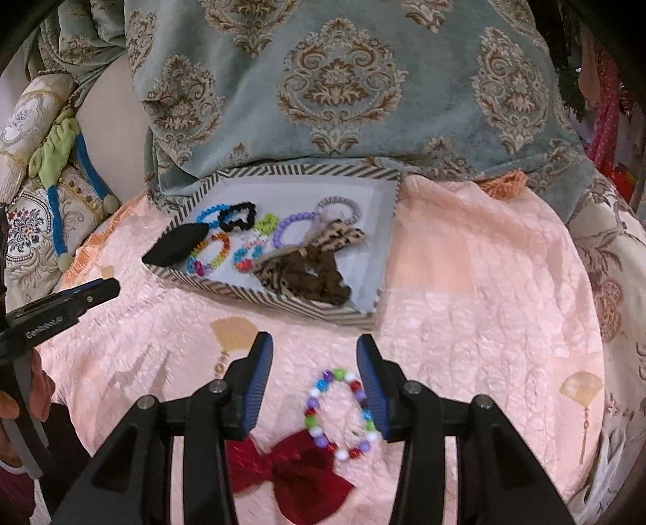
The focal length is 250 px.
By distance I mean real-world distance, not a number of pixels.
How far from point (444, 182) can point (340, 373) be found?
0.923ft

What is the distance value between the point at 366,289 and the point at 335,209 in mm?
135

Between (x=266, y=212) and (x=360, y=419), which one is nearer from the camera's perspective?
(x=360, y=419)

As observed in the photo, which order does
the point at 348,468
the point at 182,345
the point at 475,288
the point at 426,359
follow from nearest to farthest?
the point at 348,468 → the point at 426,359 → the point at 475,288 → the point at 182,345

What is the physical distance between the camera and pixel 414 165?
1.002 feet

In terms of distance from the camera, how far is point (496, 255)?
23.7cm

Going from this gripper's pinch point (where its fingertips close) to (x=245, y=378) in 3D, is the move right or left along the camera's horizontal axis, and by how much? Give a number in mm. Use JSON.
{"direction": "left", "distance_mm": 25}

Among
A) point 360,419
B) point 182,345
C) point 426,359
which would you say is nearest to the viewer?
point 360,419

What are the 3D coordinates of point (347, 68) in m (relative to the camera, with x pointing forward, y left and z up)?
(0.282, -0.055, 0.325)

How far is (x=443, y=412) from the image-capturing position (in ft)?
0.21

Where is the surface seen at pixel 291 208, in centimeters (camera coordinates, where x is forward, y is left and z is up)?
(34.7, 3.0, 9.8)

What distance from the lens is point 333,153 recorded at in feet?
1.18

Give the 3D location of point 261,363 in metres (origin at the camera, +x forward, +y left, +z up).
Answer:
(0.096, 0.021, -0.036)

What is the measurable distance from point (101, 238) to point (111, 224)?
0.06m

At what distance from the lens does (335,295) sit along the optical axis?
0.735ft

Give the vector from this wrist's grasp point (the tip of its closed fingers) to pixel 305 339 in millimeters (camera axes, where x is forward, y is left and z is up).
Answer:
(94, 7, -23)

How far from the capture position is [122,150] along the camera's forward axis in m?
0.52

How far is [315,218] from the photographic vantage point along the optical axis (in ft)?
1.04

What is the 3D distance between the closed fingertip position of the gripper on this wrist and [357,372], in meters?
0.09

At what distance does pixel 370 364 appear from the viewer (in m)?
0.09

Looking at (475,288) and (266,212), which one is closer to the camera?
(475,288)

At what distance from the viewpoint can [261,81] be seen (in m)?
0.33

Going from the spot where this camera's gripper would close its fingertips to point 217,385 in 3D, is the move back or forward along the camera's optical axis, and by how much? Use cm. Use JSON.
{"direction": "back", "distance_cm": 5.4}

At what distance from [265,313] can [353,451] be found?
6.28 inches

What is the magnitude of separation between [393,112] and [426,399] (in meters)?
0.38

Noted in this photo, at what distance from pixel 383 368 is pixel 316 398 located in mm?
116

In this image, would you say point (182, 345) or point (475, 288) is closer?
point (475, 288)
